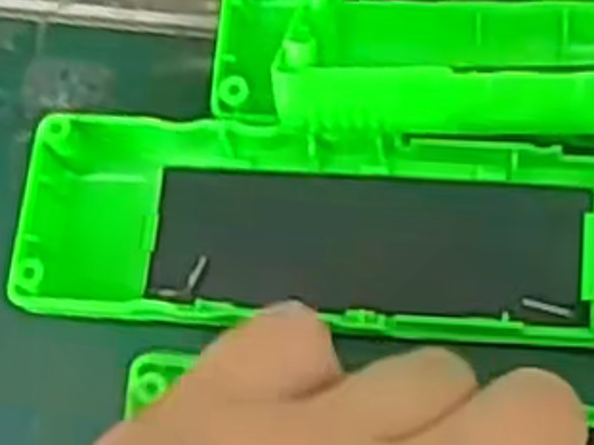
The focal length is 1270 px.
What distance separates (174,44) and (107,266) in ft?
0.193

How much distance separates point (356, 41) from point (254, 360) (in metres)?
0.095

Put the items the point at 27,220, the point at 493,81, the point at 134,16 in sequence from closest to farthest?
the point at 493,81 → the point at 27,220 → the point at 134,16

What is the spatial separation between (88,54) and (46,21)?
0.043 ft

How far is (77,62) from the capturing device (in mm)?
296

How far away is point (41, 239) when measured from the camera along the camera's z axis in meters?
0.267

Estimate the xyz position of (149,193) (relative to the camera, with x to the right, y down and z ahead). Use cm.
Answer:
(-3.1, -0.6, 27.6)

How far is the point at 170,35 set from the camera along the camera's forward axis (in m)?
0.299

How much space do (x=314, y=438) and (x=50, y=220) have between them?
10.3 cm

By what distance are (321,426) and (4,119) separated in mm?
132

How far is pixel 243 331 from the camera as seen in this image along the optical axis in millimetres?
212

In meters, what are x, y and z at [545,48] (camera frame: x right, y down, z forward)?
(0.054, -0.038, 0.272)

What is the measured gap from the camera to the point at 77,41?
29.8cm

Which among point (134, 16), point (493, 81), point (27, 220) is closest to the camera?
point (493, 81)

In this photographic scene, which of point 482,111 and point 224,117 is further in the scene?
point 224,117

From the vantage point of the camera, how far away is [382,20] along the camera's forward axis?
27.6 centimetres

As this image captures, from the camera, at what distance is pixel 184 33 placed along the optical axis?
0.299 meters

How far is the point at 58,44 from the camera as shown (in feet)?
0.977

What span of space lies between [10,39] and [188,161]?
57 mm

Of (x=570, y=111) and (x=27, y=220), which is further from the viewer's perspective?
(x=27, y=220)

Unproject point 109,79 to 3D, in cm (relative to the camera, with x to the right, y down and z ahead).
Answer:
(-4.3, -3.3, 29.4)

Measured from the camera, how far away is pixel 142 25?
30.0cm

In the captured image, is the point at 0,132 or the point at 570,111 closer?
the point at 570,111
